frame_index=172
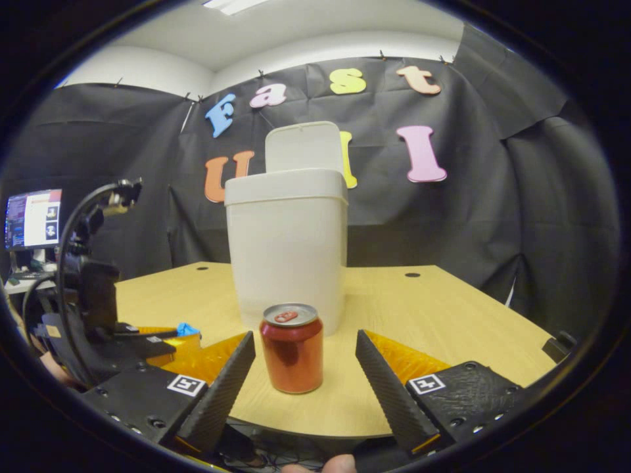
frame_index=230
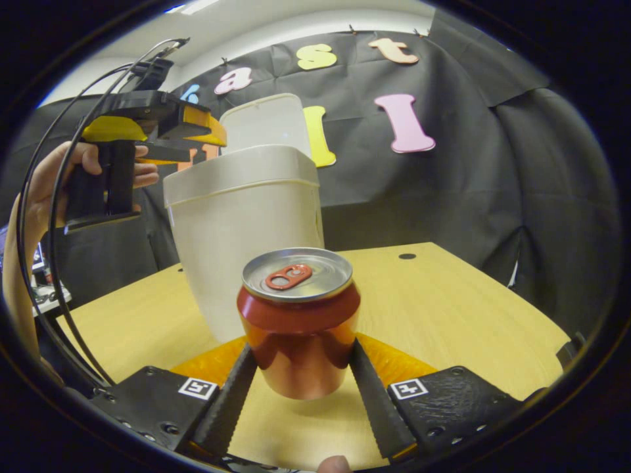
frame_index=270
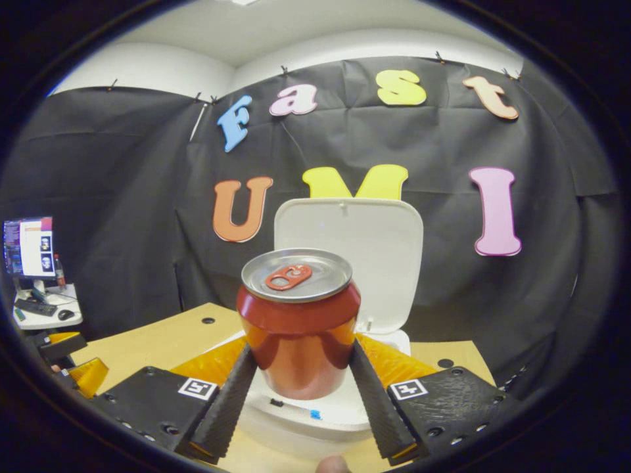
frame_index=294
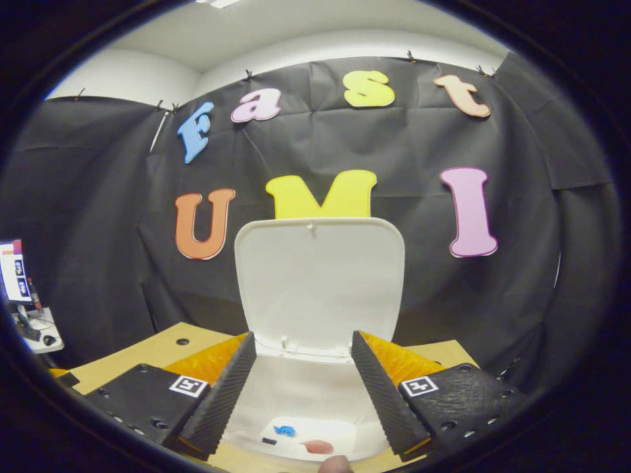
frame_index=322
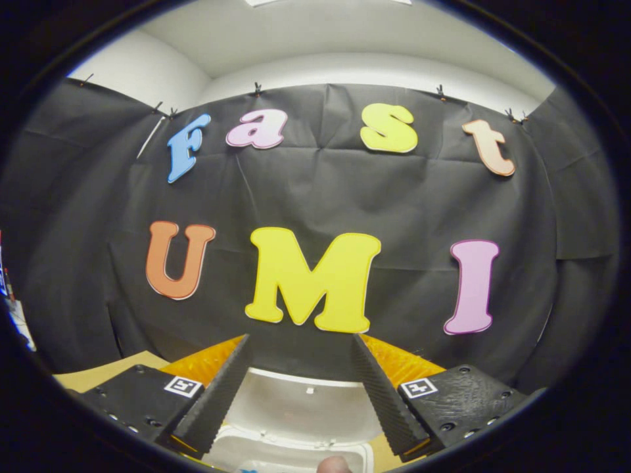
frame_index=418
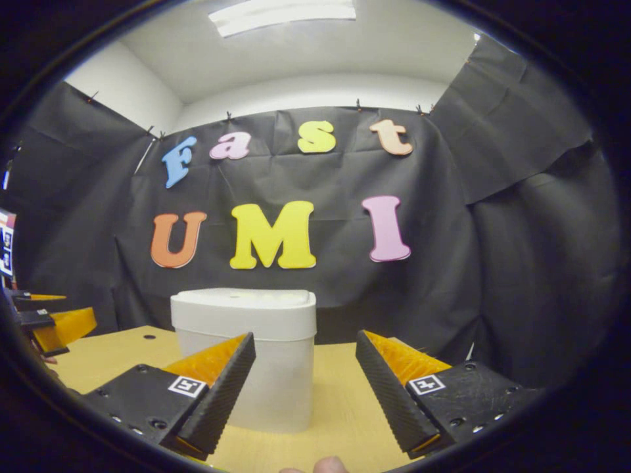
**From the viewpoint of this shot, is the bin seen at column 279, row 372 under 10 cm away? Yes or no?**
No.

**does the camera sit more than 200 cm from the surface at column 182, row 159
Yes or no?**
No.

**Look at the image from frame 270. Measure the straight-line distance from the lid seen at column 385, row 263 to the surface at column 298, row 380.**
About 18.1 cm.

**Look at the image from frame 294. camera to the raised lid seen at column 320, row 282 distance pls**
About 22.3 cm.

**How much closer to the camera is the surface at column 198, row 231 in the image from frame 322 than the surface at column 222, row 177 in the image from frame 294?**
11.6 cm.

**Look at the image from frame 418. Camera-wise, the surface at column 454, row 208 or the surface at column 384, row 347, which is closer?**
The surface at column 384, row 347.

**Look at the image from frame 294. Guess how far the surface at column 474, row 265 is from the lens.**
About 50.0 cm.

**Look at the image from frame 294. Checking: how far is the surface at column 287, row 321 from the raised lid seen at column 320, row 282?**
About 8.2 cm.

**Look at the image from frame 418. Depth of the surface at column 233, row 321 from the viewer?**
About 21.4 cm.

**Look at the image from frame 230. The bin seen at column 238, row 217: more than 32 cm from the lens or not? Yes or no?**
No.

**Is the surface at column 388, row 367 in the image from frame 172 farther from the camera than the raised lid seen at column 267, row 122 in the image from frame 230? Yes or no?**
No.

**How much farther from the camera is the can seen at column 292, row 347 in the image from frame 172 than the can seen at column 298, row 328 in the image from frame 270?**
10.1 cm.

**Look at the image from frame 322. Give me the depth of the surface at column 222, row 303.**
About 55.6 cm.

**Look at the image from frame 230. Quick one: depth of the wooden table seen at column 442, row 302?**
About 32.9 cm.

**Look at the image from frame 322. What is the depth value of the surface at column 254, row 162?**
About 61.1 cm.

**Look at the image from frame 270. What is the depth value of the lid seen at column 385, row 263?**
About 23.9 cm.

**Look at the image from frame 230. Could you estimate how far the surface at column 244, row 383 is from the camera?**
About 8.3 cm.

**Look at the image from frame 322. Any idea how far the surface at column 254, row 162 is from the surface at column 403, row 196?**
About 46.1 cm.

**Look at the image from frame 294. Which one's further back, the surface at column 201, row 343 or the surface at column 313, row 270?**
The surface at column 201, row 343.

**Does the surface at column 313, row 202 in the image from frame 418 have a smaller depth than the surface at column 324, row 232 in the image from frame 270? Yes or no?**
No.

